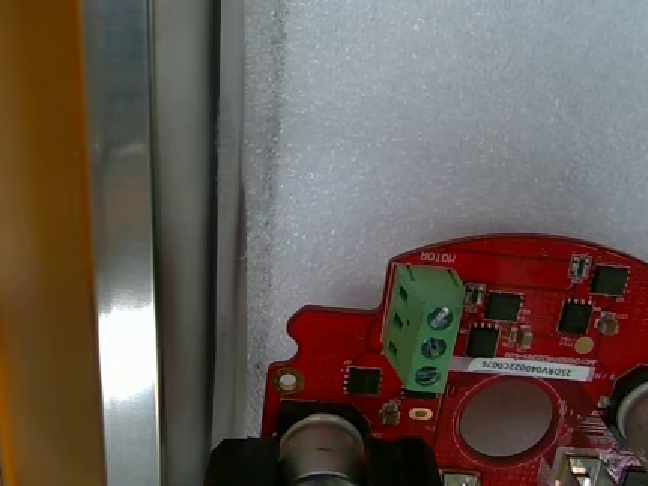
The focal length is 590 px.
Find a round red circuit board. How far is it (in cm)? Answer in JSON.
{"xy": [647, 315], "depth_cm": 11.2}
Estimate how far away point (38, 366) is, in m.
0.140
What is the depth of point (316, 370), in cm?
11.3
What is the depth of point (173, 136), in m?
0.094
